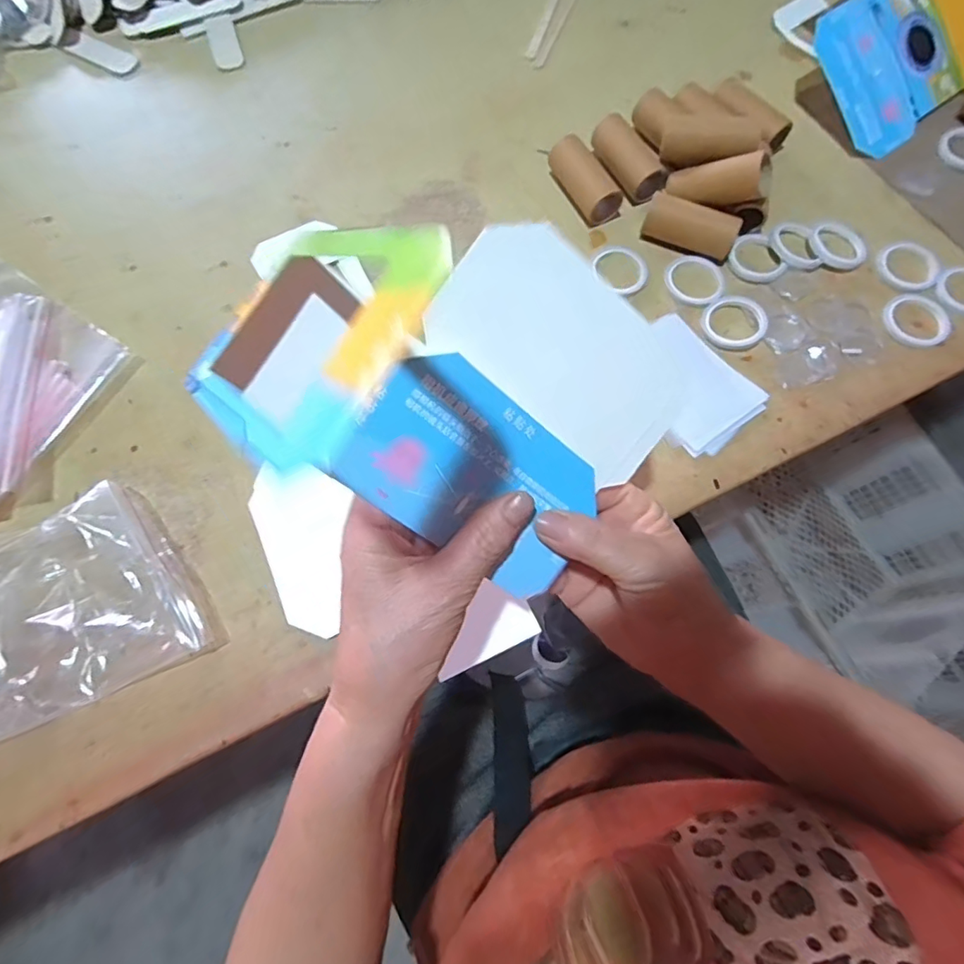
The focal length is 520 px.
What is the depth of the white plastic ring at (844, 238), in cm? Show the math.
Opposite edges: (810, 247), (866, 247)
Actual size ≈ 4.6 cm
Apparent size = 866 - 810 = 56 px
Distance from the camera = focal length × actual size / apparent size = 520 × 4.6 / 56 = 42.7 cm
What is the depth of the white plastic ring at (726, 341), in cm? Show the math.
Opposite edges: (700, 322), (768, 322)
Actual size ≈ 5.3 cm
Apparent size = 768 - 700 = 68 px
Distance from the camera = focal length × actual size / apparent size = 520 × 5.3 / 68 = 40.5 cm
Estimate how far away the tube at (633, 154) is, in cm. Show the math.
Opposite edges: (600, 121), (654, 193)
Actual size ≈ 7.9 cm
Apparent size = √((654 - 600)² + (193 - 121)²) = 90 px
Distance from the camera = focal length × actual size / apparent size = 520 × 7.9 / 90 = 45.6 cm
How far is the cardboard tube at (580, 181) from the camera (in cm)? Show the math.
Opposite edges: (557, 142), (612, 219)
Actual size ≈ 8.2 cm
Apparent size = √((612 - 557)² + (219 - 142)²) = 95 px
Distance from the camera = focal length × actual size / apparent size = 520 × 8.2 / 95 = 44.9 cm
